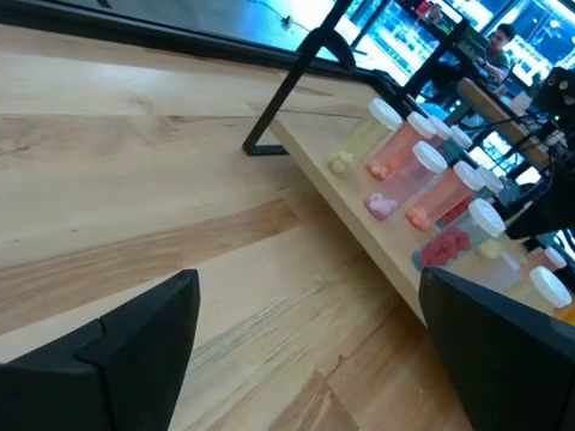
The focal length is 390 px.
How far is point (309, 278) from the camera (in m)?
0.280
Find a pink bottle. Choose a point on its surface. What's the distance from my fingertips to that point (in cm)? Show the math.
Where the fingertips would meet: at (310, 286), depth ≈ 11.0 cm
Pink bottle: at (423, 165), depth ≈ 26.8 cm
Ahead = object depth - fingertip depth = 26.8 - 11.0 = 15.8 cm
Right of the fingertips ≈ 9.3 cm
Down from the fingertips ≈ -5.6 cm
Distance = sqrt(ahead^2 + right^2 + down^2) = sqrt(15.8^2 + 9.3^2 + (-5.6)^2) = 19.2 cm
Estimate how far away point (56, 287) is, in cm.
17.9
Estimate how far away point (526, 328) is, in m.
0.069
